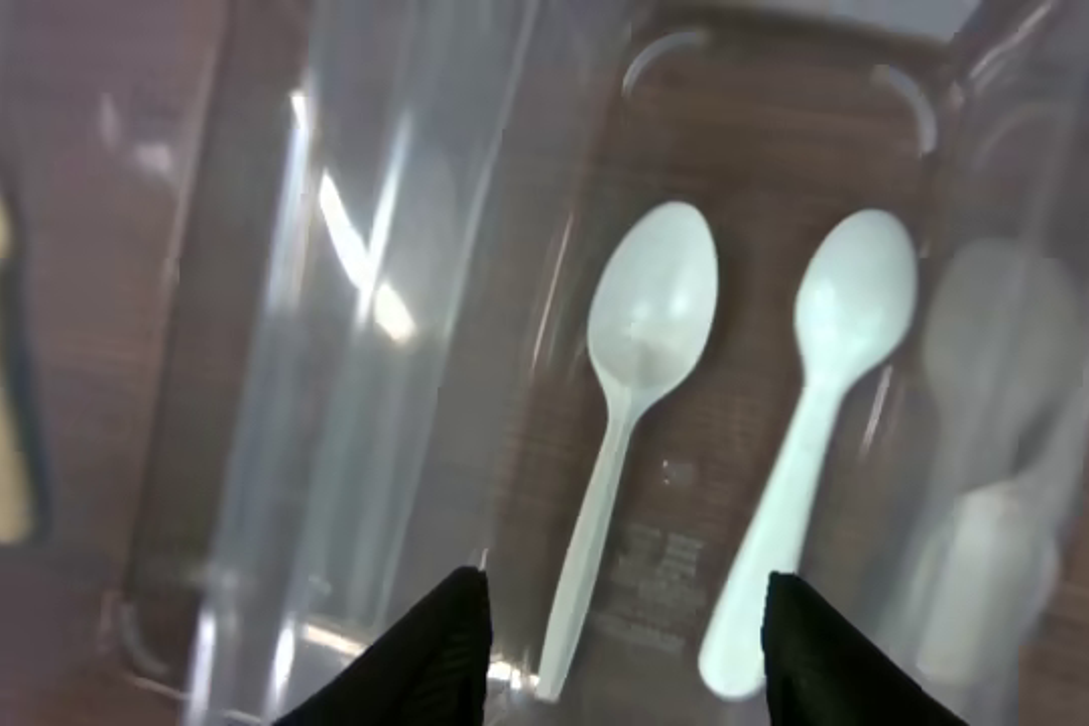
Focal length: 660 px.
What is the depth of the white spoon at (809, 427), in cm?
20.6
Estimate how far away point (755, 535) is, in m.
0.207
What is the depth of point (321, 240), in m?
0.234
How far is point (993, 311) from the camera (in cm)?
20.0
